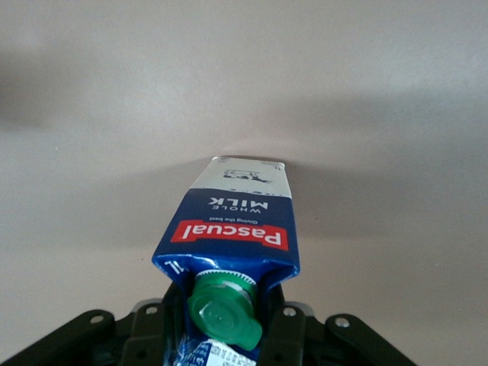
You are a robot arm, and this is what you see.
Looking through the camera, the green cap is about 5 inches away.
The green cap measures 1 inch across.
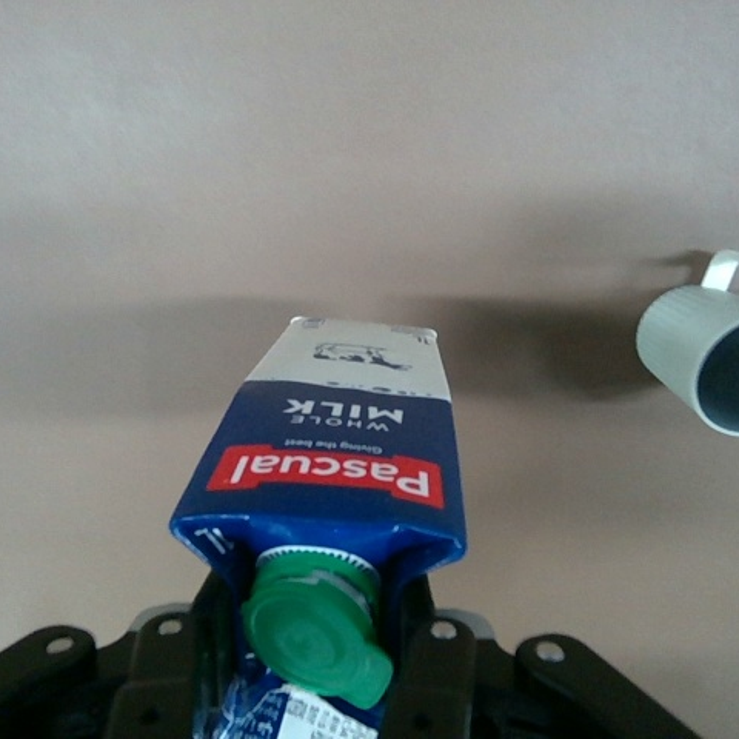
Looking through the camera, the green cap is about 5 inches away.
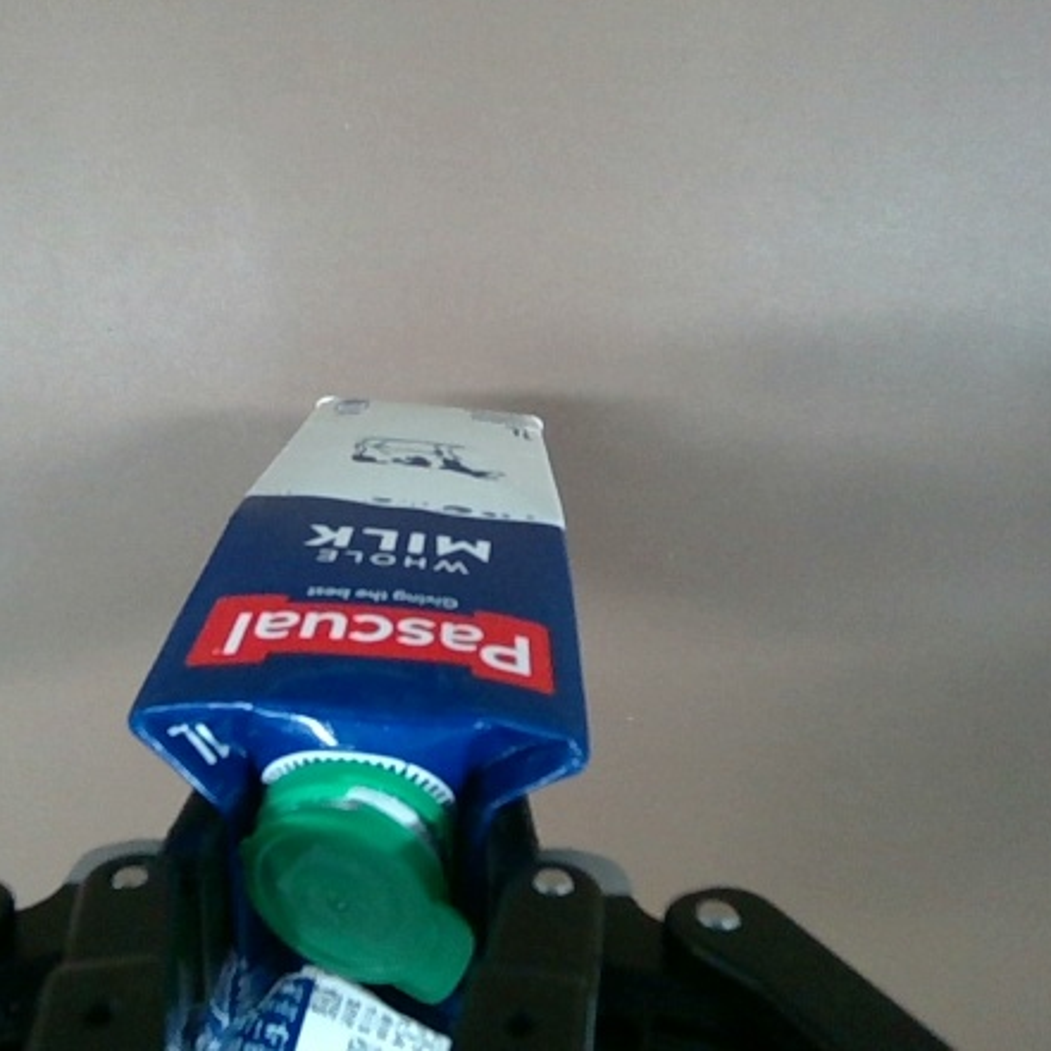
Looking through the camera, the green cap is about 5 inches away.
